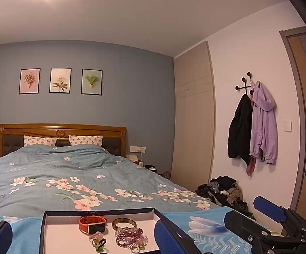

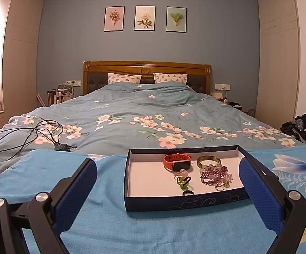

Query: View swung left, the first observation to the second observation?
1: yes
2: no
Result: 1
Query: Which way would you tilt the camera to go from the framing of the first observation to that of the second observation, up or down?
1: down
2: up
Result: 1
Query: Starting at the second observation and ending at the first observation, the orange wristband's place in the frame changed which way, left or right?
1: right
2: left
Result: 2
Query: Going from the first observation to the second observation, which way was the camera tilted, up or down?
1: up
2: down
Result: 2
